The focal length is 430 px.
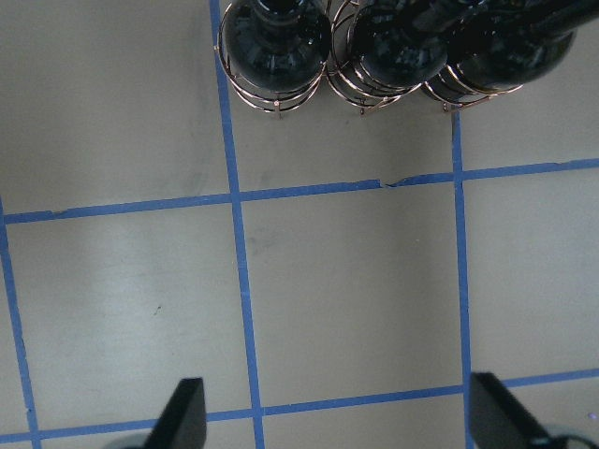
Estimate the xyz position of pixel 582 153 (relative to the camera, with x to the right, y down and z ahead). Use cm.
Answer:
(30.0, -7.4, 46.6)

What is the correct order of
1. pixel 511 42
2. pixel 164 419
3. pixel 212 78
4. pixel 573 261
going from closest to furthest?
1. pixel 164 419
2. pixel 511 42
3. pixel 212 78
4. pixel 573 261

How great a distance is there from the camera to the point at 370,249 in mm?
467

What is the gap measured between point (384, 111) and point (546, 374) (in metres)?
0.350

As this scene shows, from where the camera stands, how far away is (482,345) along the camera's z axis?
1.590 ft

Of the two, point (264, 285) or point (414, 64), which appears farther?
point (264, 285)

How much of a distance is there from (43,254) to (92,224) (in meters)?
0.061

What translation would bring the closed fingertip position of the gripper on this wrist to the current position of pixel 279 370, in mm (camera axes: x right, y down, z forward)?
(-39, 104, 317)

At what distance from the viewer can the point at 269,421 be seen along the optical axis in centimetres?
48.2

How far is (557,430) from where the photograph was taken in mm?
500

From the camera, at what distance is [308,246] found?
0.463 meters

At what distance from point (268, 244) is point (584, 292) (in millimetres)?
358

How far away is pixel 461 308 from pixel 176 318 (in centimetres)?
31.2

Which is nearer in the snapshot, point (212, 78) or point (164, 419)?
point (164, 419)

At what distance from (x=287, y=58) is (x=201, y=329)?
1.018 ft

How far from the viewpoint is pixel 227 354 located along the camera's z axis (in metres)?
0.472

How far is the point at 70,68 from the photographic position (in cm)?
43.2

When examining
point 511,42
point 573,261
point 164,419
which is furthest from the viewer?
point 573,261

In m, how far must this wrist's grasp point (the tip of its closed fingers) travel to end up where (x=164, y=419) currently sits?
0.066

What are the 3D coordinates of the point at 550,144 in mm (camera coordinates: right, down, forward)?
(264, -83, 463)

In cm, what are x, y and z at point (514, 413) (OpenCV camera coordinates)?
(5.7, 5.2, 11.7)

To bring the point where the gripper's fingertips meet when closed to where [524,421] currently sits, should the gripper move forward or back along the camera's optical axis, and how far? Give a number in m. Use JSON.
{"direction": "back", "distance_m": 0.047}

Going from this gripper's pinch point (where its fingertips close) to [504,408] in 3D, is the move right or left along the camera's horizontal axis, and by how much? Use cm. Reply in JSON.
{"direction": "right", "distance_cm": 4.5}

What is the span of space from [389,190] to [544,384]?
11.37 inches

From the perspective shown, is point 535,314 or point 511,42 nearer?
point 511,42

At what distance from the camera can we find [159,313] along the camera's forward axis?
46.4cm

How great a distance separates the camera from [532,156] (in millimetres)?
464
